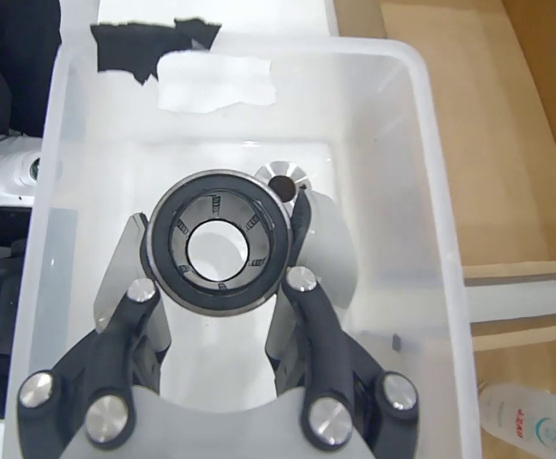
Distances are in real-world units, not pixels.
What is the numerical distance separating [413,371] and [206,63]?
0.657 feet

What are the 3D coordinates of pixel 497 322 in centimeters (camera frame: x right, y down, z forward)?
(16.8, 7.1, 24.8)

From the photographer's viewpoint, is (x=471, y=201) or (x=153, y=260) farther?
(x=471, y=201)

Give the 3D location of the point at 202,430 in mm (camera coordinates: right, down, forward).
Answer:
(-14, 39, 56)

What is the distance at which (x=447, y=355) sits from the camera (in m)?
0.143

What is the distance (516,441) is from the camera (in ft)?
0.651

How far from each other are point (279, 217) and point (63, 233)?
106mm

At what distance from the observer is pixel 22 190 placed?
397 millimetres

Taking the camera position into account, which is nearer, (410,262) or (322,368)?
(322,368)

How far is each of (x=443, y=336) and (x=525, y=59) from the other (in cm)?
33.1

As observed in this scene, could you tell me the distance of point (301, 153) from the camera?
9.78 inches

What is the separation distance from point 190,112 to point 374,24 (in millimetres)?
149

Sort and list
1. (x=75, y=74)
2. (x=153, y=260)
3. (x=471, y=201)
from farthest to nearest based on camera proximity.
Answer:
(x=471, y=201) > (x=75, y=74) > (x=153, y=260)

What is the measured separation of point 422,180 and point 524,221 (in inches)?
7.06

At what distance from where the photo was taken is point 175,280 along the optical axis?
0.098 m

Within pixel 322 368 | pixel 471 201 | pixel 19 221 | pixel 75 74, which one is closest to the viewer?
pixel 322 368

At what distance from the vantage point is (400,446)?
0.066 meters

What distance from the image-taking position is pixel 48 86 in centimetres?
45.6

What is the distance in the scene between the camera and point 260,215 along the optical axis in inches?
4.45

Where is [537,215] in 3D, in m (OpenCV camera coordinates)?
(0.225, -0.012, 0.276)

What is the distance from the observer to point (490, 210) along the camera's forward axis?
26.8cm

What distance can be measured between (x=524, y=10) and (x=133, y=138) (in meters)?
0.410

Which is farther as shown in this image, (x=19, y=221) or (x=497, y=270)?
(x=19, y=221)
